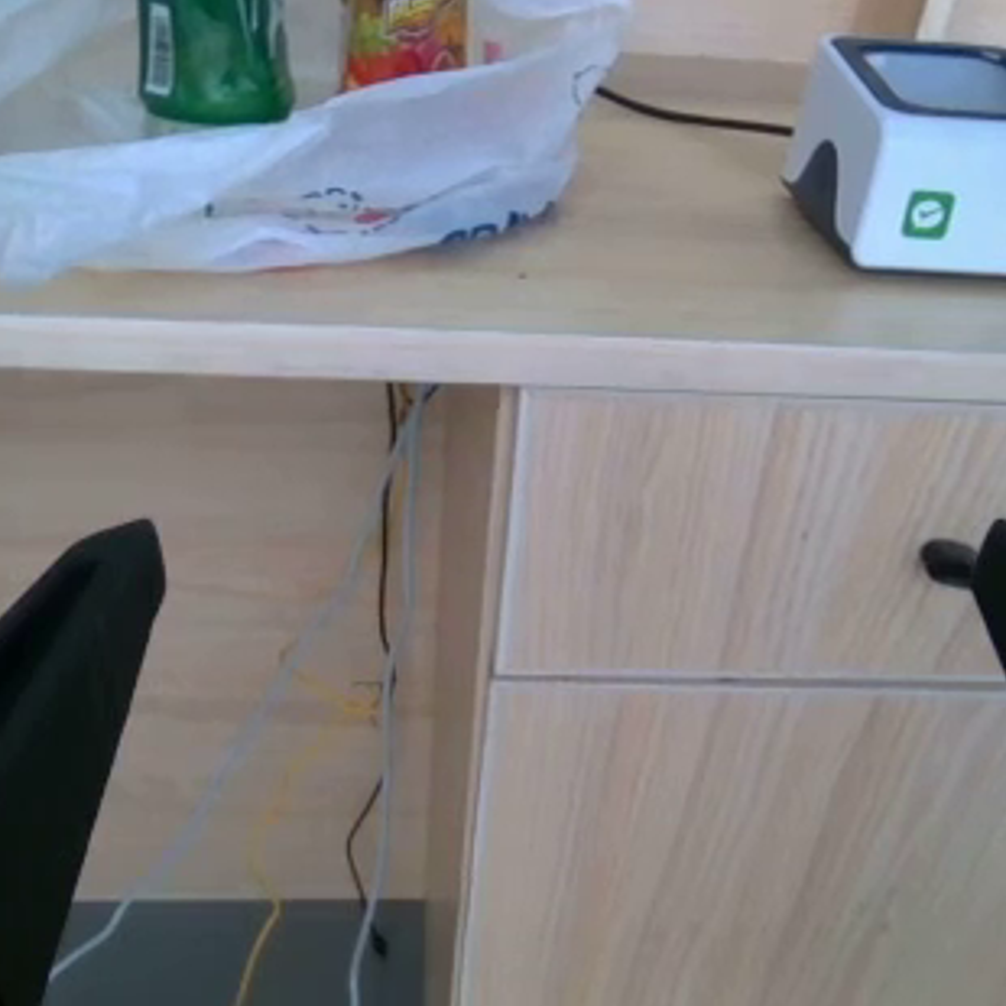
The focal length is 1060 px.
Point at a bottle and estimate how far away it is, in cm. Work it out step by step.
Position in the image: (215, 53)
Edges: (144, 60), (287, 60)
Size in pixels = 287 - 144 = 143 px
Actual size ~ 6.1 cm
Depth = focal length * actual size / size in pixels = 1060 * 6.1 / 143 = 45.2 cm
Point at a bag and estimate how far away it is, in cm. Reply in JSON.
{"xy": [79, 193], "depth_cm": 30.0}
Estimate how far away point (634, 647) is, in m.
0.446
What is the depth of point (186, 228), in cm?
34.8
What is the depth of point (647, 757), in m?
0.492
